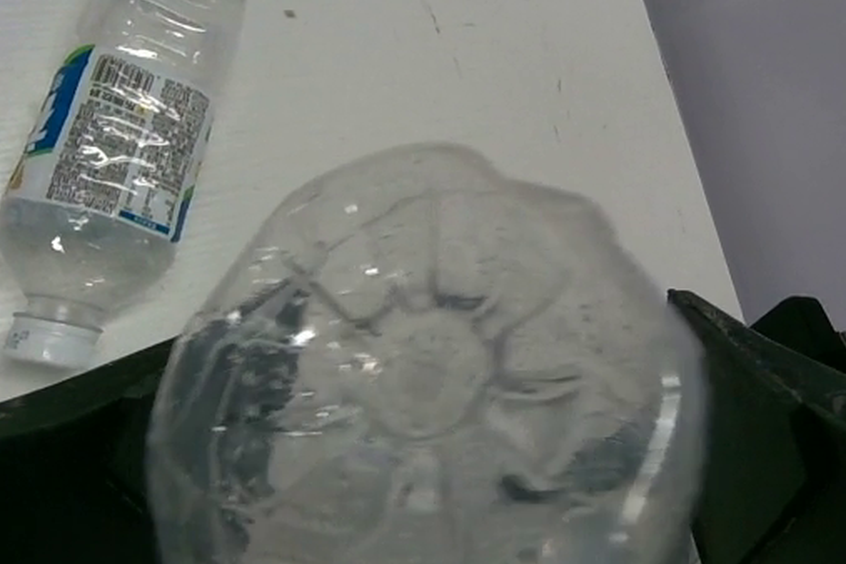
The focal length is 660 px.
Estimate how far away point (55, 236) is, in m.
0.253
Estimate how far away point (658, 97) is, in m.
0.644
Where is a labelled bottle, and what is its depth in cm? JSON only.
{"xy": [90, 216], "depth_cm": 25.6}
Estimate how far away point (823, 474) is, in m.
0.072
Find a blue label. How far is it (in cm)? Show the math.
Pixel: (50, 124)
Endpoints: (37, 153), (82, 47)
Size in the image = sqrt((82 - 37)**2 + (153 - 47)**2) = 115 px
Physical size ~ 4.9 cm
Distance from the camera = focal length * physical size / size in the image = 660 * 4.9 / 115 = 28.1 cm
